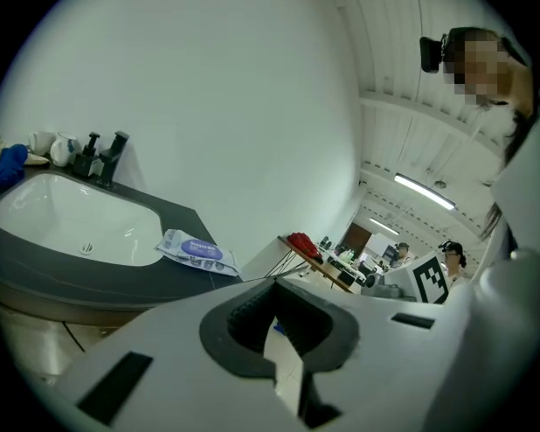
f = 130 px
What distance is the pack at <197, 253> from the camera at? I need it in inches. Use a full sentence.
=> From the lens, the pack at <197, 253> is about 11.6 in away.
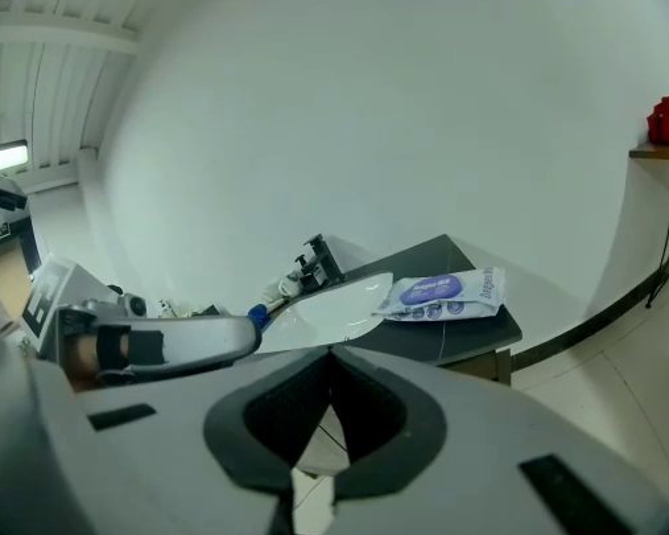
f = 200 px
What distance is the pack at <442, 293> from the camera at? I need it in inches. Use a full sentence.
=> From the lens, the pack at <442, 293> is about 11.3 in away.
